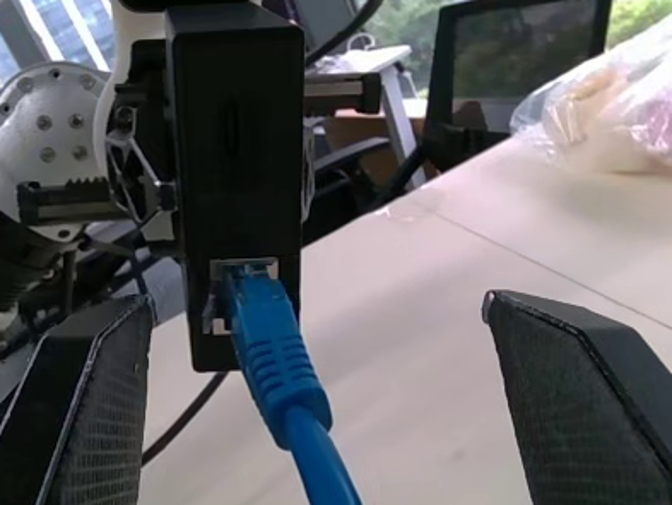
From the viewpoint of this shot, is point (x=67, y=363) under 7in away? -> yes
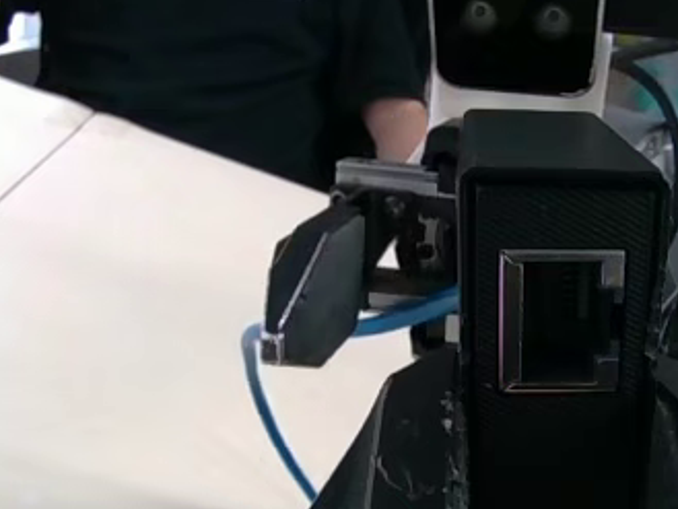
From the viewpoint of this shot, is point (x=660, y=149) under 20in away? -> yes
